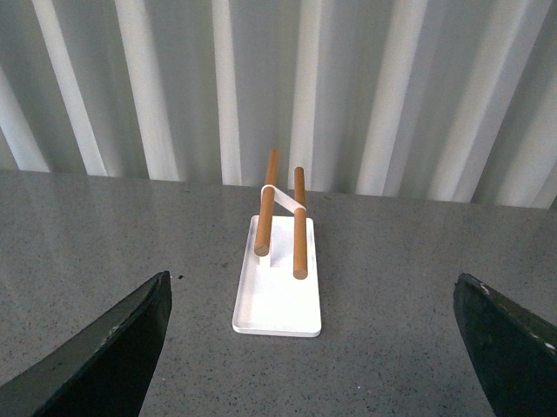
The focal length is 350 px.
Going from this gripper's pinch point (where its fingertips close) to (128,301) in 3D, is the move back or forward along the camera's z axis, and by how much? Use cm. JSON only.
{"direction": "back", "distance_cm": 1.9}

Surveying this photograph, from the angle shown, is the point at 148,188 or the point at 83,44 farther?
the point at 148,188

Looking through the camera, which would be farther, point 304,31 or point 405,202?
point 405,202

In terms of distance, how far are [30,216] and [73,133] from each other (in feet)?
0.691

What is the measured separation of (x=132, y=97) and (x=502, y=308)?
710mm

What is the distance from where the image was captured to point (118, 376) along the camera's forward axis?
2.87 inches

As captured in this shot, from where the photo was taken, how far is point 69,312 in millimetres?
422

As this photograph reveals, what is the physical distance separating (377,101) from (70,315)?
572 millimetres

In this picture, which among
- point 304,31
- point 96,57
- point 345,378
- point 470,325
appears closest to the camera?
point 470,325

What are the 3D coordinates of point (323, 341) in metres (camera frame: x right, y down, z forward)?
(0.053, 0.149, 0.402)

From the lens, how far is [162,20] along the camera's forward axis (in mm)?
566

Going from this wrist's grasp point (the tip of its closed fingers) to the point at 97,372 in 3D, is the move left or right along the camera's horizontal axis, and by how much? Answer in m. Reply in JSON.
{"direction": "left", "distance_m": 0.043}

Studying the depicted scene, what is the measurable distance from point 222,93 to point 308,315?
0.410 m

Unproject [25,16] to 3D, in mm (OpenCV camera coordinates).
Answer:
(-434, -340, 594)

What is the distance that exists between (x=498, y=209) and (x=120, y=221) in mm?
728

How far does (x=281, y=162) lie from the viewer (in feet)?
2.320

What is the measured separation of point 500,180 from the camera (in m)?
0.707

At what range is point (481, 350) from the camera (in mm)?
87

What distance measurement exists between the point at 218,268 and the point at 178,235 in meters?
0.110

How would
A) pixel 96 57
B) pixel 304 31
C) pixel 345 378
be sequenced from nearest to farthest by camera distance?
pixel 345 378 → pixel 304 31 → pixel 96 57

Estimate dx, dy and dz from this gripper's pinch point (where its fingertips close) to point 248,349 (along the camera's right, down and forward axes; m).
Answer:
(-0.042, 0.131, 0.287)

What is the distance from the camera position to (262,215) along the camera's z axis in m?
0.378

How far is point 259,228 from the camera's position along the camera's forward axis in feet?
1.174

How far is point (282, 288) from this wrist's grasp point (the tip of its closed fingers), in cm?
37.7

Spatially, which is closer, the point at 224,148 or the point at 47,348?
the point at 47,348

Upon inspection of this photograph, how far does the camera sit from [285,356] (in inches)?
15.07

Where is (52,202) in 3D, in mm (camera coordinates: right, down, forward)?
(-418, -20, 639)
